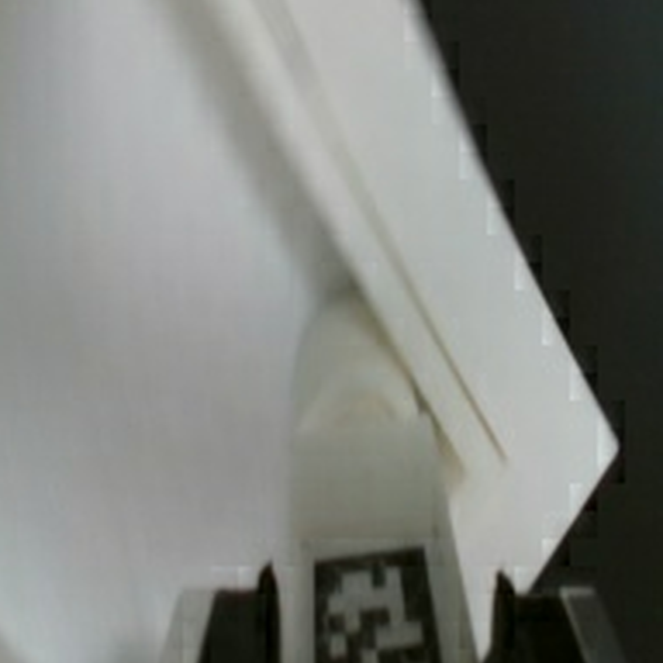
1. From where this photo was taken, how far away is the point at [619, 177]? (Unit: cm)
about 14.8 centimeters
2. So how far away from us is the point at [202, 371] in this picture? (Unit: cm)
about 15.4 centimeters
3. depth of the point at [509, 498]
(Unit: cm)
about 13.6 centimeters
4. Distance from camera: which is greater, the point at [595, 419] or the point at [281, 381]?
the point at [281, 381]
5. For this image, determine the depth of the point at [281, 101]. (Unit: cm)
about 11.5 centimeters
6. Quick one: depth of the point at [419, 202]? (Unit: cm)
about 12.0 centimeters
